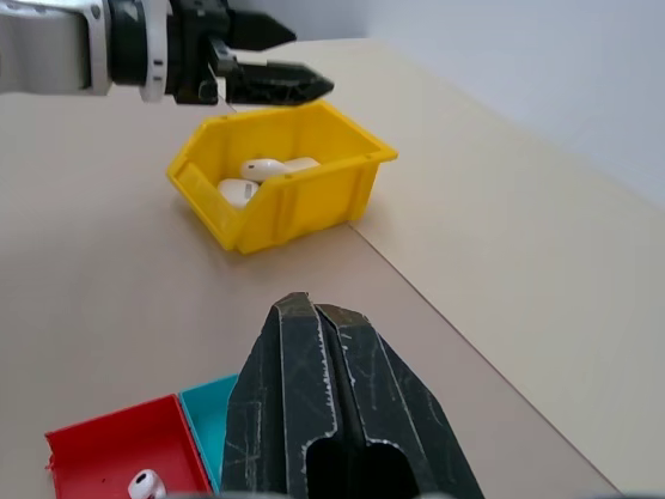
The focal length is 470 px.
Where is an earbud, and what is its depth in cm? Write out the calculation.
Location: (147, 485)
Edge pixels: (128, 490), (160, 480)
Apparent size = √((160 - 128)² + (490 - 480)²) = 34 px
Actual size ≈ 1.7 cm
Distance = focal length · actual size / apparent size = 470 · 1.7 / 34 = 23.5 cm
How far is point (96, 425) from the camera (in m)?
0.25
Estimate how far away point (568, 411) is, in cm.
34.1
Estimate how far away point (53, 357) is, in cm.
32.0
